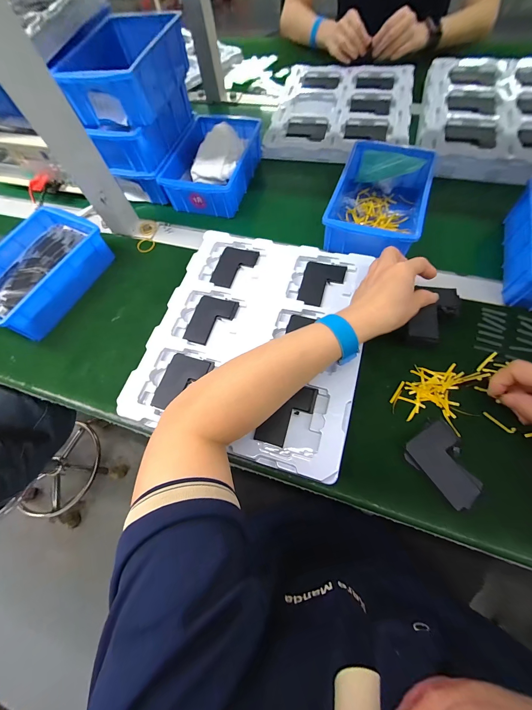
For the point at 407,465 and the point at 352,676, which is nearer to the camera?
the point at 352,676

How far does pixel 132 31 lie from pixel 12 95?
1.022 ft

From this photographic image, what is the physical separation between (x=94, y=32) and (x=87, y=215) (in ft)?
0.896

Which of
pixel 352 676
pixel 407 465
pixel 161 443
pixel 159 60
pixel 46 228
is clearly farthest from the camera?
pixel 46 228

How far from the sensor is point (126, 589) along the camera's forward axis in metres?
0.161

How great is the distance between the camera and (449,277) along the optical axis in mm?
404

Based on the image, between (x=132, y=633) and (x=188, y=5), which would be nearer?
(x=132, y=633)

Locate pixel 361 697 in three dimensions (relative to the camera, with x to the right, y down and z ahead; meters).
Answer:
(0.047, 0.167, 0.132)

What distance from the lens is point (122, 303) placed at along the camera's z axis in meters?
0.432

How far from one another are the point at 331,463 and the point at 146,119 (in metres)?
0.546

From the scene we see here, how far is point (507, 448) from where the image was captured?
30.9cm

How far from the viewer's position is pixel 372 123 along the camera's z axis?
57.3cm

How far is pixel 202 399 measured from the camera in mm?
245

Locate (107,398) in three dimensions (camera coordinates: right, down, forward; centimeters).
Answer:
(-21.6, 5.9, 36.9)

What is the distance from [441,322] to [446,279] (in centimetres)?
10.3

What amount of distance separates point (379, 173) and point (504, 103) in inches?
13.42

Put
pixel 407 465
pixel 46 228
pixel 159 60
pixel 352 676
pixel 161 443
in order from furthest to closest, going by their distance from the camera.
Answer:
1. pixel 46 228
2. pixel 159 60
3. pixel 407 465
4. pixel 161 443
5. pixel 352 676

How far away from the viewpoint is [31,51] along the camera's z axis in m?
0.305

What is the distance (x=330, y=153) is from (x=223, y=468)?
23.46 inches

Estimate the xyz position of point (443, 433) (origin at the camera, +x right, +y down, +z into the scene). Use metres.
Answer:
(0.201, 0.088, 0.307)

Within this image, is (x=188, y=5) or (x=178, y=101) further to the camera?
(x=188, y=5)

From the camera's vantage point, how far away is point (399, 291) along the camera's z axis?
0.291 m

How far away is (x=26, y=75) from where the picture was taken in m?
0.314
